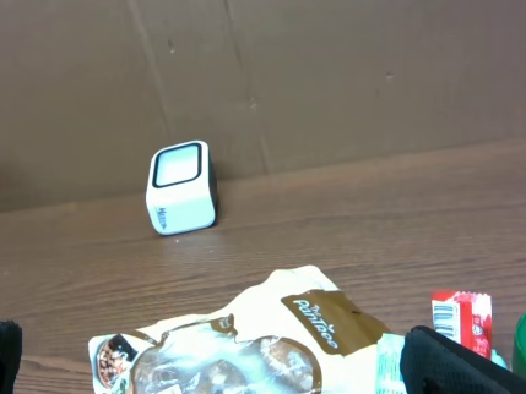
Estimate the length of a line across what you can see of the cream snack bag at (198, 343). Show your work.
Actual size ≈ 22.7 cm
Edges: (88, 343), (374, 343)
Size in the image = 374 - 88 = 286 px
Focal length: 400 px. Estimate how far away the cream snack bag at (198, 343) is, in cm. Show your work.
Distance = focal length * actual size / size in the image = 400 * 22.7 / 286 = 31.7 cm
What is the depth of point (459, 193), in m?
0.444
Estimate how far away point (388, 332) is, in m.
0.305
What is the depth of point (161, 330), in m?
0.348
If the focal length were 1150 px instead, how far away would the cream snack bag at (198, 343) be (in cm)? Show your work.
Distance = focal length * actual size / size in the image = 1150 * 22.7 / 286 = 91.3 cm
